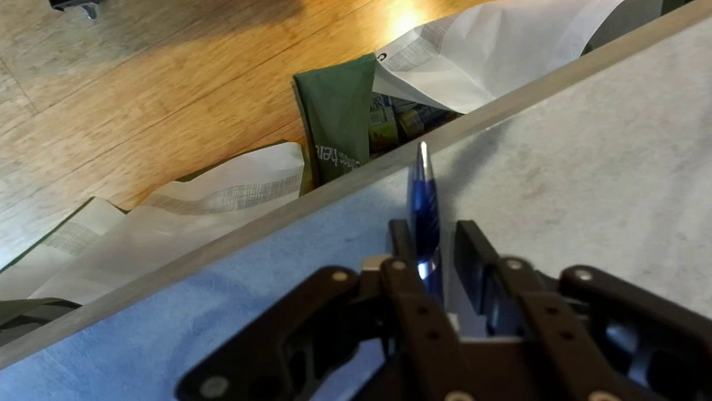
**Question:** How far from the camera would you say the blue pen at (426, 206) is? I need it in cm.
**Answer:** 17.5 centimetres

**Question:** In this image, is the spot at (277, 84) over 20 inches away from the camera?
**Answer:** yes

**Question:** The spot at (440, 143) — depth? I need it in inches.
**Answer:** 7.4 inches

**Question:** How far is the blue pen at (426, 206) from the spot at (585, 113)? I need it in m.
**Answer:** 0.078 metres

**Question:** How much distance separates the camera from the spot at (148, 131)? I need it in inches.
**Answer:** 36.9 inches

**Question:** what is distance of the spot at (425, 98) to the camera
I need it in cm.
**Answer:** 49.4 centimetres

